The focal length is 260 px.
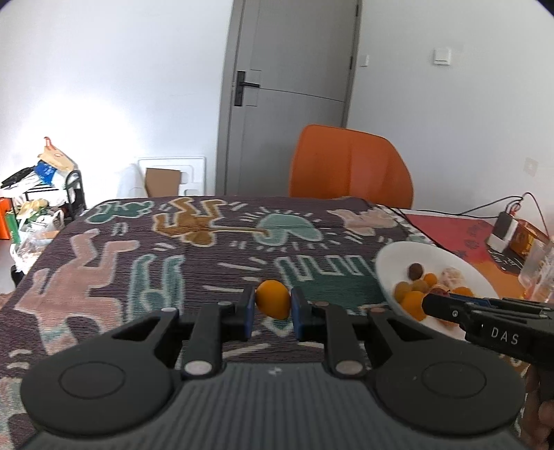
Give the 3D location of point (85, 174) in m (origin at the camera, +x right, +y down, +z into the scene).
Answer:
(-1.343, -0.406, 1.434)

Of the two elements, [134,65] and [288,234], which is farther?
[134,65]

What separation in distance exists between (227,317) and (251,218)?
0.36 metres

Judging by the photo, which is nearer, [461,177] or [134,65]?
[461,177]

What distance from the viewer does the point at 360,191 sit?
869mm

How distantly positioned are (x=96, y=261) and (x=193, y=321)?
0.985ft

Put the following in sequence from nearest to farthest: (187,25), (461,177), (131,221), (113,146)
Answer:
(131,221) → (461,177) → (187,25) → (113,146)

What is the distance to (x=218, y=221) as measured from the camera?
0.42 meters

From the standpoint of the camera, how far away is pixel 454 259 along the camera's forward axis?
34.3 cm

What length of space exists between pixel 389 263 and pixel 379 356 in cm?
28.5

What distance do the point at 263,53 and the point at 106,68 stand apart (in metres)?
1.04

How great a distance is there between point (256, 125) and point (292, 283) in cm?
149.3

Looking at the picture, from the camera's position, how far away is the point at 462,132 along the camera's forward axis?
794mm

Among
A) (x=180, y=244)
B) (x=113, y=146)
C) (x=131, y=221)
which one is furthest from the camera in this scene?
(x=113, y=146)

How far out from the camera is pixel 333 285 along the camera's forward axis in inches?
12.53

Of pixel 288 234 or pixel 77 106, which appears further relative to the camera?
pixel 77 106

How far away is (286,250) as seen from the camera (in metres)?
0.38

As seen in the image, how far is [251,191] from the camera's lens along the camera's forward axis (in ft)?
5.93

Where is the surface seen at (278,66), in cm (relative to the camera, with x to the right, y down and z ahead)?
(3.1, -107.0, 142.7)

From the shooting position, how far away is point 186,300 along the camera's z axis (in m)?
0.26

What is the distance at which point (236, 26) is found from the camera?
122.3 cm

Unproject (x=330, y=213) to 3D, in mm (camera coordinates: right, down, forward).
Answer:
(113, -36, 508)

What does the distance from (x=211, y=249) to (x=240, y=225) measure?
0.279 feet
